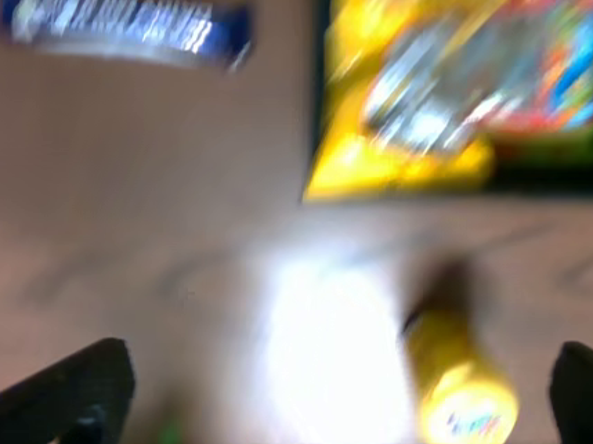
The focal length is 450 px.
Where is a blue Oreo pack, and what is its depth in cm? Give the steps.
Location: (68, 18)
Endpoints: (1, 8), (250, 42)
Apparent size = √((250 - 1)² + (42 - 8)²) = 251 px
Actual size ≈ 14.6 cm
Depth = focal length × actual size / apparent size = 450 × 14.6 / 251 = 26.2 cm
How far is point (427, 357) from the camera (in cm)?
29.0
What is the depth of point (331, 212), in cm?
32.1
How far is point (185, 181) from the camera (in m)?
0.313
